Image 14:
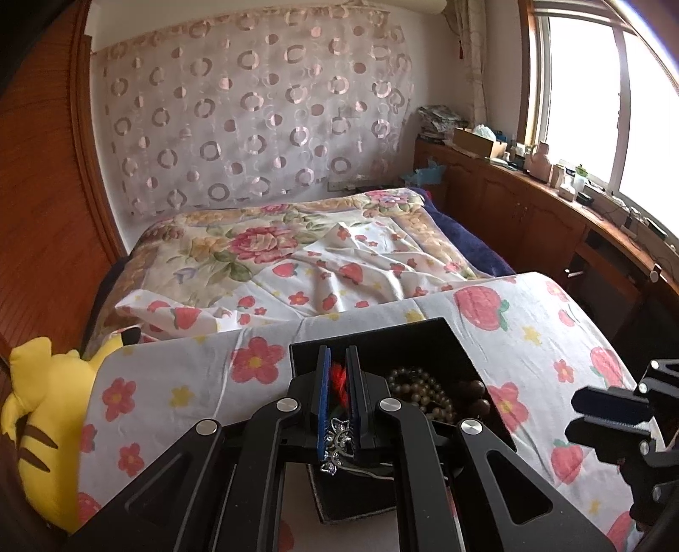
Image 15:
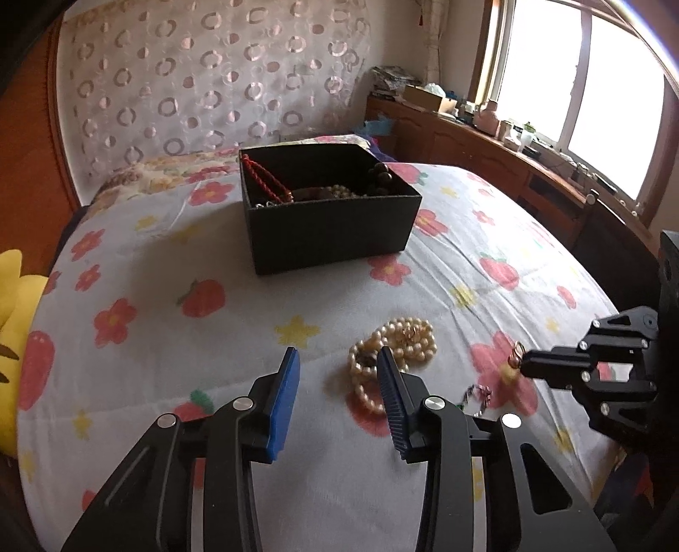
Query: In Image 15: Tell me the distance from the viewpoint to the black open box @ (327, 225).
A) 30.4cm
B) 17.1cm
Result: B)
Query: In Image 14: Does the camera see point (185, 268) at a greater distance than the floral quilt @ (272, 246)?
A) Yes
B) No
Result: B)
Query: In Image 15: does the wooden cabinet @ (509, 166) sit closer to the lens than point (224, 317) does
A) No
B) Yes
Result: A)
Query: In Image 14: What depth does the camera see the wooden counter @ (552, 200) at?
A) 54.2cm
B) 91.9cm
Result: B)
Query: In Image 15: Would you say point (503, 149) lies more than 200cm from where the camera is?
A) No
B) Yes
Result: A)
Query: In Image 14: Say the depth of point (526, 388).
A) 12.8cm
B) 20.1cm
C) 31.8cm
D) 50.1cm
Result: B)
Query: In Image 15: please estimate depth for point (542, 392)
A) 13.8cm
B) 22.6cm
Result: A)
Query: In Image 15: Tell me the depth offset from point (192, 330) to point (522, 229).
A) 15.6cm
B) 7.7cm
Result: A)
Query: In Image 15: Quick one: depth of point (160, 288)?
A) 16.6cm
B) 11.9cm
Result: A)
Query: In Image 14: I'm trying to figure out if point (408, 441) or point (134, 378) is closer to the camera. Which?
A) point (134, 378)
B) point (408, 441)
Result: B)
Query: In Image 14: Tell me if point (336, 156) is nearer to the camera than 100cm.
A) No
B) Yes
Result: A)
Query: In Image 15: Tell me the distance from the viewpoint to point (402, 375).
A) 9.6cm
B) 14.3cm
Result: A)
